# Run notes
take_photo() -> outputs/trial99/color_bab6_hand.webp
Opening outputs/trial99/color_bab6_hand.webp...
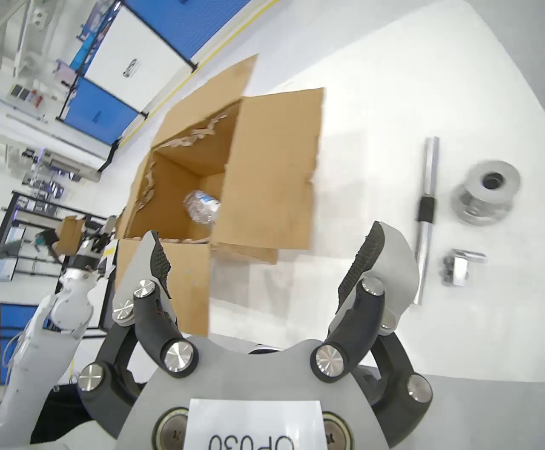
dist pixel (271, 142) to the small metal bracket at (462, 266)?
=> 0.278 metres
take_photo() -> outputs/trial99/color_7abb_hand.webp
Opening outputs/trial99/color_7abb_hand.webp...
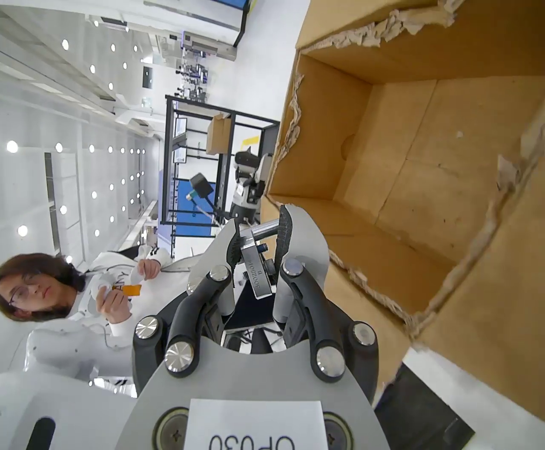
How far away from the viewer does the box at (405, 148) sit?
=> 0.285 metres
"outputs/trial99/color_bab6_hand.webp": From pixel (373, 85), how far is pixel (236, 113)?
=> 0.260 metres
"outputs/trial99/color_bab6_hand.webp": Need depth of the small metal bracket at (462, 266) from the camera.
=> 0.219 metres
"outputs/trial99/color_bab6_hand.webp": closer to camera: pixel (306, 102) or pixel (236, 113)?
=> Pixel (306, 102)
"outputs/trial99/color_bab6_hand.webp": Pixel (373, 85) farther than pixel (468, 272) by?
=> 0.140 metres
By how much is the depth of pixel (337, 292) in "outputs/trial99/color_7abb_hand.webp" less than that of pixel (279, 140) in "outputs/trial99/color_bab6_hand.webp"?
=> 0.064 metres
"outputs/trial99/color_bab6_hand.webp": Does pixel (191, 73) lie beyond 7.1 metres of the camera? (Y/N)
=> N
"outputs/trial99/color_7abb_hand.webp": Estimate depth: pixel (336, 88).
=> 0.325 metres
